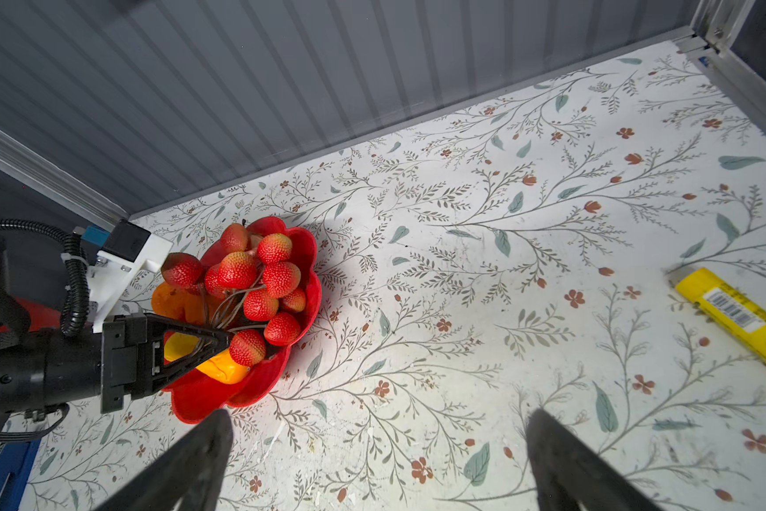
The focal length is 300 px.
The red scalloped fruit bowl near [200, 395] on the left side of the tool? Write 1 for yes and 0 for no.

1

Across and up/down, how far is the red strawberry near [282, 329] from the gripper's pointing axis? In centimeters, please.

10.1 centimeters left, 11.8 centimeters down

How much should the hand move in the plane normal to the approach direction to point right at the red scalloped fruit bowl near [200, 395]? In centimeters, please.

21.0 centimeters left, 20.6 centimeters down

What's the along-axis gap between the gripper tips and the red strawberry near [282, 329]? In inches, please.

around 7.4 inches

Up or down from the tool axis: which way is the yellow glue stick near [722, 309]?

down

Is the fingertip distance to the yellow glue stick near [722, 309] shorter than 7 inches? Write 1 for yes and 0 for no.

0

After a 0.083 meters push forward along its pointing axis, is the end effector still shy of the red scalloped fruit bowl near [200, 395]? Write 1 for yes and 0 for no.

1

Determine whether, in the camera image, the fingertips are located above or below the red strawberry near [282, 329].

below

